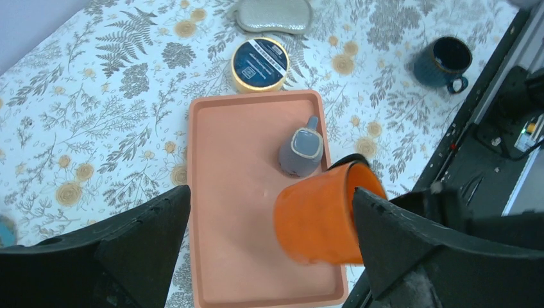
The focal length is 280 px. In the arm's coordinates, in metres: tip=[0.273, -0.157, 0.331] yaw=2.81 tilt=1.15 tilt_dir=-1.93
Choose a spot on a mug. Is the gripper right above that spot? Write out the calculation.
Mug: pixel (321, 215)
Going straight down, the gripper lands at: (258, 220)
Offset right in the image ~ 0.048 m
Offset up in the image ~ -0.007 m
Image right, in the arm's axes = (cos(yaw), sin(yaw)) = (cos(2.81), sin(2.81)) = (-0.946, 0.326)
Image up, in the arm's axes = (-sin(yaw), cos(yaw)) = (-0.326, -0.946)
Move = offset right * image right + offset up * image up = 0.048 * (-0.946, 0.326) + (-0.007) * (-0.326, -0.946) = (-0.043, 0.022) m
New position = tip + move = (0.273, -0.157) + (-0.043, 0.022) = (0.230, -0.135) m
Length of the move = sqrt((-0.043)**2 + 0.022**2) = 0.048 m
Lined up (within 0.02 m)? 0.048 >= 0.02, so no
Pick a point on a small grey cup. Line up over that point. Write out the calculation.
Small grey cup: pixel (300, 151)
Going straight down, the gripper lands at: (258, 220)
Offset right in the image ~ 0.054 m
Offset up in the image ~ 0.087 m
Image right, in the arm's axes = (cos(yaw), sin(yaw)) = (cos(2.81), sin(2.81)) = (-0.946, 0.326)
Image up, in the arm's axes = (-sin(yaw), cos(yaw)) = (-0.326, -0.946)
Move = offset right * image right + offset up * image up = 0.054 * (-0.946, 0.326) + 0.087 * (-0.326, -0.946) = (-0.079, -0.065) m
New position = tip + move = (0.273, -0.157) + (-0.079, -0.065) = (0.194, -0.222) m
Length of the move = sqrt((-0.079)**2 + (-0.065)**2) = 0.102 m
Lined up before moving (within 0.02 m)? 0.102 >= 0.02, so no
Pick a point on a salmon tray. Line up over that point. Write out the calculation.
Salmon tray: pixel (237, 192)
Going straight down, the gripper lands at: (258, 220)
Offset right in the image ~ -0.035 m
Offset up in the image ~ 0.043 m
Image right, in the arm's axes = (cos(yaw), sin(yaw)) = (cos(2.81), sin(2.81)) = (-0.946, 0.326)
Image up, in the arm's axes = (-sin(yaw), cos(yaw)) = (-0.326, -0.946)
Move = offset right * image right + offset up * image up = -0.035 * (-0.946, 0.326) + 0.043 * (-0.326, -0.946) = (0.019, -0.052) m
New position = tip + move = (0.273, -0.157) + (0.019, -0.052) = (0.292, -0.209) m
Length of the move = sqrt(0.019**2 + (-0.052)**2) = 0.055 m
Lined up before moving (within 0.02 m)? 0.055 >= 0.02, so no
